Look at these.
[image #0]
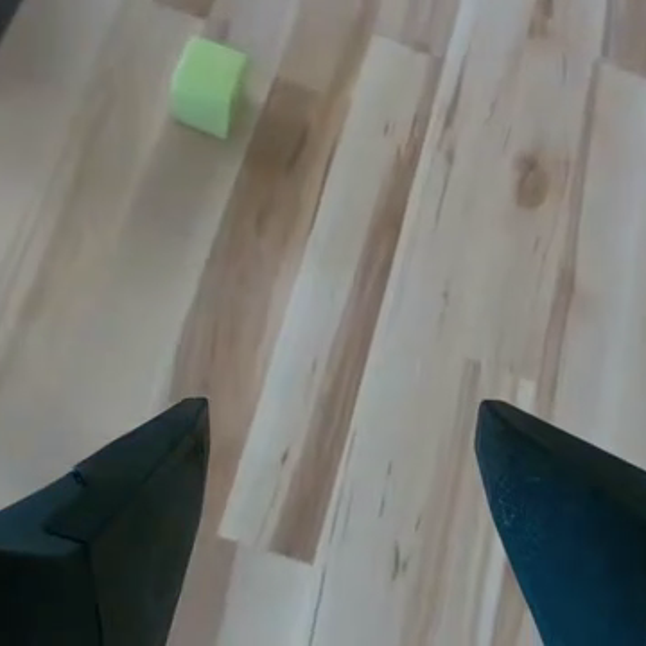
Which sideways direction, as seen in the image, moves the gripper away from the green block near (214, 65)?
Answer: right
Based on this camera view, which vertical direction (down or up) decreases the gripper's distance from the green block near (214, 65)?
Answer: up
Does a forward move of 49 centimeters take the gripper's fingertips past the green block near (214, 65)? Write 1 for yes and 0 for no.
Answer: 1
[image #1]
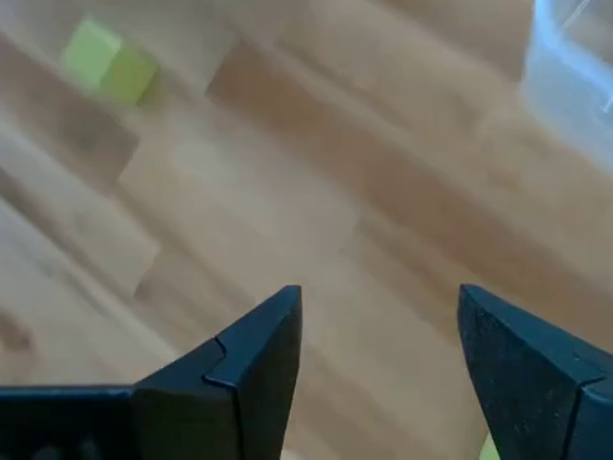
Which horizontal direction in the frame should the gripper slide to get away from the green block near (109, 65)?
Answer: right
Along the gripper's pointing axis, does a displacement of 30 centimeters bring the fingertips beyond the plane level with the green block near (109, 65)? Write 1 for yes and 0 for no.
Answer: 1
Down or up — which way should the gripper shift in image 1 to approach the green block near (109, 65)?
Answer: up
